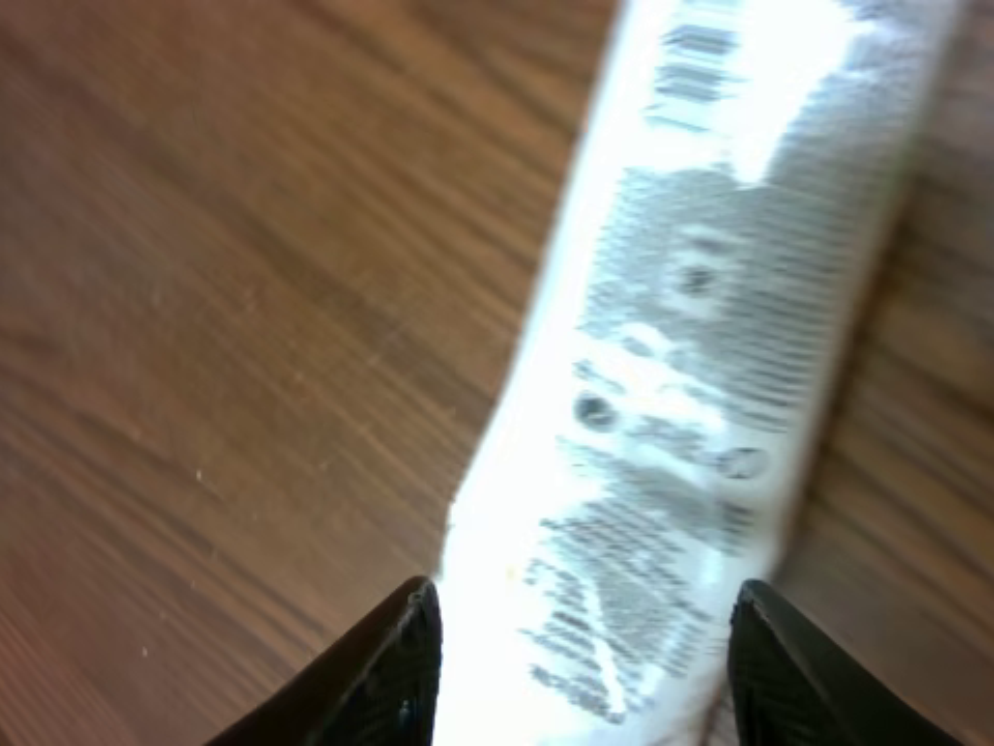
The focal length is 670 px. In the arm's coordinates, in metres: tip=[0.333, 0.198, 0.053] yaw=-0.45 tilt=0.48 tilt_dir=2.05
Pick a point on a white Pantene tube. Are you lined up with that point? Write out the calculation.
White Pantene tube: pixel (622, 508)
Going straight down, the gripper lands at: (650, 533)
Offset right in the image ≈ -0.006 m
Offset up in the image ≈ 0.005 m
Image right, in the arm's axes = (cos(yaw), sin(yaw)) = (cos(-0.45), sin(-0.45)) = (0.900, -0.435)
Image up, in the arm's axes = (-sin(yaw), cos(yaw)) = (0.435, 0.900)
Move = offset right · image right + offset up · image up = -0.006 · (0.900, -0.435) + 0.005 · (0.435, 0.900) = (-0.003, 0.007) m
Target = tip + move = (0.333, 0.198) + (-0.003, 0.007) = (0.330, 0.205) m
Distance to move = √((-0.003)² + 0.007²) = 0.008 m
Lined up (within 0.02 m)? 0.008 < 0.02, so yes
